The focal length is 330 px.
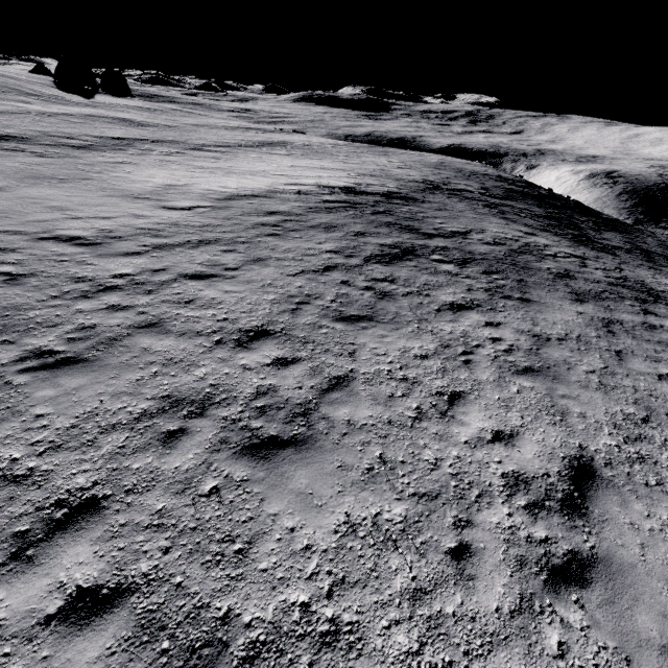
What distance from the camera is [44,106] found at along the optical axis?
36375mm

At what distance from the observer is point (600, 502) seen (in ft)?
15.7

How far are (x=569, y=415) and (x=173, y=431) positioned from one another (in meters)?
6.93

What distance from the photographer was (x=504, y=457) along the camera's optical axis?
5238mm

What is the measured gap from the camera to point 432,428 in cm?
555

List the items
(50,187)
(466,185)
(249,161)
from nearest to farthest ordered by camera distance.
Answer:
1. (50,187)
2. (249,161)
3. (466,185)

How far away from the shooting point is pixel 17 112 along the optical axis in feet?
97.7

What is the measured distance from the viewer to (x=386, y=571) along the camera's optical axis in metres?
3.75

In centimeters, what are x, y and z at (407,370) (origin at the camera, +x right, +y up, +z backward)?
(150, -73, -680)

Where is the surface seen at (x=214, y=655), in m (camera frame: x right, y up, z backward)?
(-1.08, -2.92, -3.03)

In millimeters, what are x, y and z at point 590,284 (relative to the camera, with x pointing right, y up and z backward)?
(10435, 2019, -13602)

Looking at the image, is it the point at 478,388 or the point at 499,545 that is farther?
the point at 478,388

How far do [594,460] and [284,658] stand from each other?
5.35m

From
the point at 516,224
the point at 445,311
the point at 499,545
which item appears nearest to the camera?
the point at 499,545

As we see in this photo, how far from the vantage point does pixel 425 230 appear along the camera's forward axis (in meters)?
15.8

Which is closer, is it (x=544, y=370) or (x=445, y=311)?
(x=544, y=370)

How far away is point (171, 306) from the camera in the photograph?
25.3 feet

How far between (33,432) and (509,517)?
6642 millimetres

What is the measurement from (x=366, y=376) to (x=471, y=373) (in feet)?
7.52

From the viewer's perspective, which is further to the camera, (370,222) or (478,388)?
(370,222)

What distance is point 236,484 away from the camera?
439 cm

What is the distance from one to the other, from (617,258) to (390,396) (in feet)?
71.3

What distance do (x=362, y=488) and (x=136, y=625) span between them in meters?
2.73
